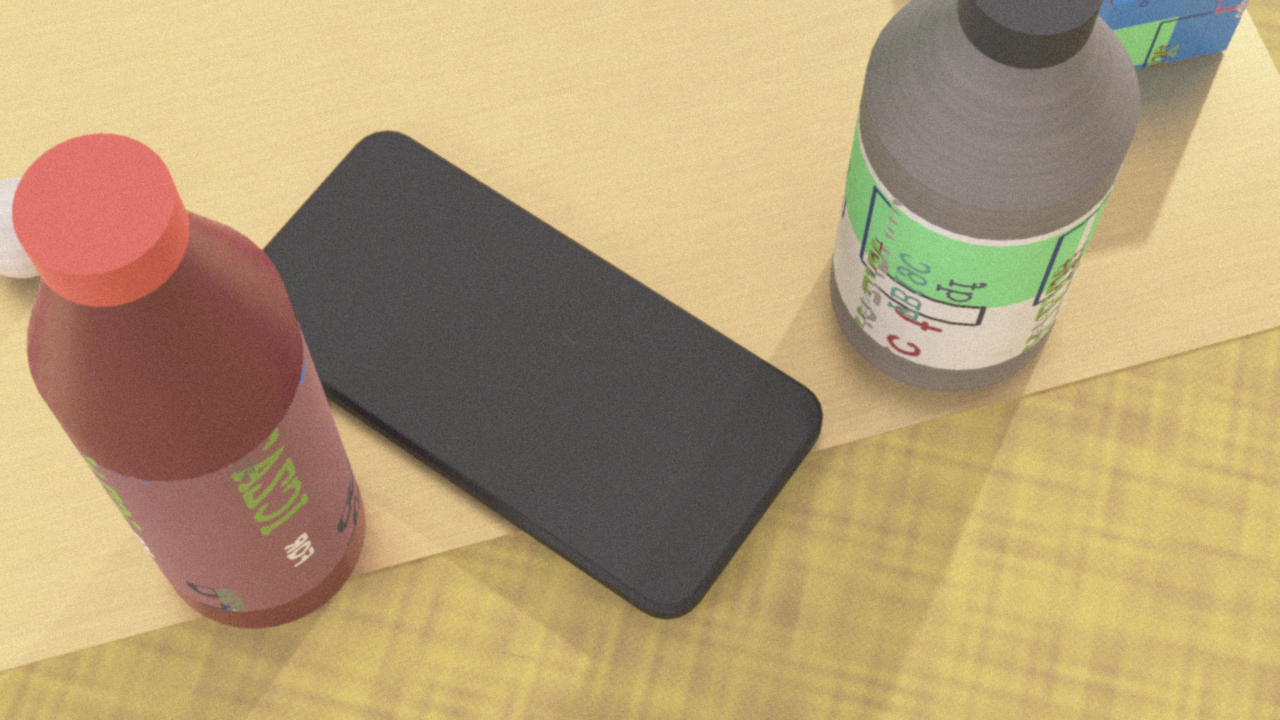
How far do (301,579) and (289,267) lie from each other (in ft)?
0.32

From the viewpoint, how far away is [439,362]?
0.54 m

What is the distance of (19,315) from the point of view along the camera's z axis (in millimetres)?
553

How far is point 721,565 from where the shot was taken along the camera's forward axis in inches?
20.25

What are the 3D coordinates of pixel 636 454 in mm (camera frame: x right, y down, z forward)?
(-1, 25, 526)

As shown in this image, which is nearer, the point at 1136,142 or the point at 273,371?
the point at 273,371

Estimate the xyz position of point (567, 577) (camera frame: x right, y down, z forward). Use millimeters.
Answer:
(-19, 57, 521)

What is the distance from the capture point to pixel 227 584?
0.48m

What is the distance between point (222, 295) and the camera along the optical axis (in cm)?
39.4

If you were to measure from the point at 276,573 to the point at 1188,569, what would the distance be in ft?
0.77

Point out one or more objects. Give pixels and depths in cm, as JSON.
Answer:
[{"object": "phone", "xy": [539, 373], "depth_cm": 53.6}]

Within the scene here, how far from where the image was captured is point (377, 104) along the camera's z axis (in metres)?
0.58

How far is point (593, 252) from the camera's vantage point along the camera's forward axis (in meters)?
0.55

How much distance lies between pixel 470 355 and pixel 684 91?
107 millimetres

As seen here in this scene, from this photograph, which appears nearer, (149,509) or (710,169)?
(149,509)

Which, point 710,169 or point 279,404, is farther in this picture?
point 710,169

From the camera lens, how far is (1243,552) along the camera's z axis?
1.716ft

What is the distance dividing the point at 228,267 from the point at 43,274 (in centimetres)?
4.1
